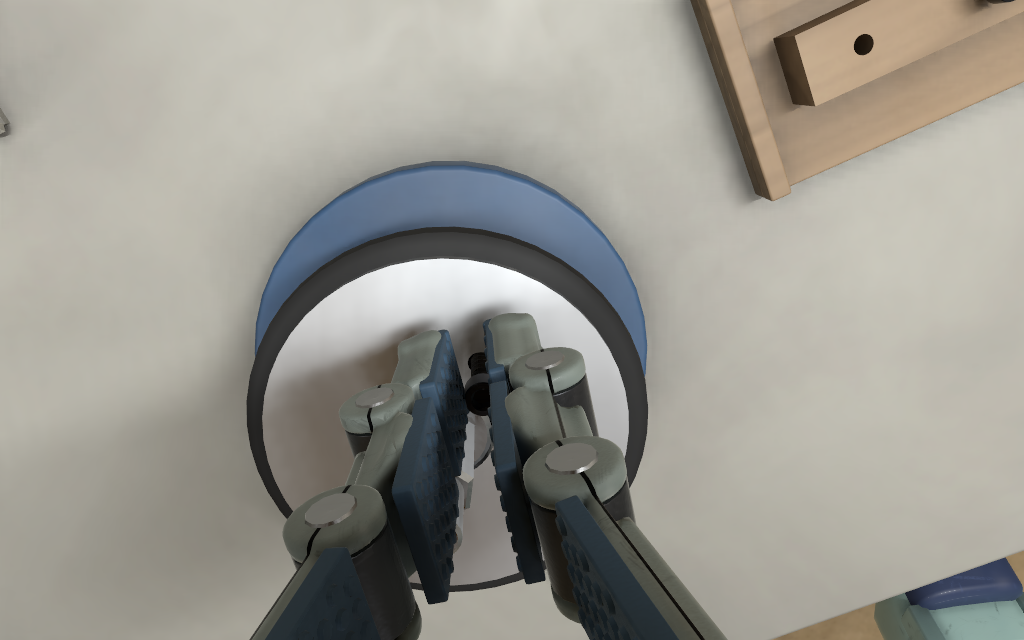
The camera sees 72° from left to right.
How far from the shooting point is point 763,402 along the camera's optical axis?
11.89 inches

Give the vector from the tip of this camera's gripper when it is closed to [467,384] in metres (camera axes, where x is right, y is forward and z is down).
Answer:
(-0.003, 0.019, -0.001)

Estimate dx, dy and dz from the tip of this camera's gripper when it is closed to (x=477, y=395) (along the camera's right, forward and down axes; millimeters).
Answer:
(0, 20, 2)

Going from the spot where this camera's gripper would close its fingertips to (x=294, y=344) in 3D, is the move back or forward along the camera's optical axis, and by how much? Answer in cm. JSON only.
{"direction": "forward", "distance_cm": 3.7}

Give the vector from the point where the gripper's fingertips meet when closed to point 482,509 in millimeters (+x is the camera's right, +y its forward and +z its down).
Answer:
(-1, 58, 42)

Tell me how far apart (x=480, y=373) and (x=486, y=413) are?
1.3cm

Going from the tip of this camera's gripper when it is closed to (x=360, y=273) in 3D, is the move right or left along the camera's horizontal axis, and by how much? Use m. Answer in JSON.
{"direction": "left", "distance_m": 0.035}

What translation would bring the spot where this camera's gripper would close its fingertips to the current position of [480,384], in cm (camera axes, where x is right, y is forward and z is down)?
(0.1, 1.5, -0.2)

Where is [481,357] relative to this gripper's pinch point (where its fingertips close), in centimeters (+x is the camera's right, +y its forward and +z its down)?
(0.0, 3.6, -0.8)

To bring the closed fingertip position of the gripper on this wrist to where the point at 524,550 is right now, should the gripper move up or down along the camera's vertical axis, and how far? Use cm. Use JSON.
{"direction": "down", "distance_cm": 2.0}

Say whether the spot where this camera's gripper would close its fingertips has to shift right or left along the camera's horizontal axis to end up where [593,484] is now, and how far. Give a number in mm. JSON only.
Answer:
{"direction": "right", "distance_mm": 21}

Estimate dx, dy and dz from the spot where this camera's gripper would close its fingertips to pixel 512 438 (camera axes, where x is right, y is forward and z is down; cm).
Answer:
(0.9, -4.7, 0.2)

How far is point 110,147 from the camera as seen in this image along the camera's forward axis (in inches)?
10.11

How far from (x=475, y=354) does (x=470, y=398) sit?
2.7 cm

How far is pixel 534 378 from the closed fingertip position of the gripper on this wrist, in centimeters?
3.2

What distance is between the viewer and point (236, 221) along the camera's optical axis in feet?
0.878

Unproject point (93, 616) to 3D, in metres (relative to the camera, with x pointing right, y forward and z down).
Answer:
(-0.191, 0.323, 0.135)

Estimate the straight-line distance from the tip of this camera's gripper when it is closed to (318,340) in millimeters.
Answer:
62

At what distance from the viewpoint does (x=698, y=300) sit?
286 mm
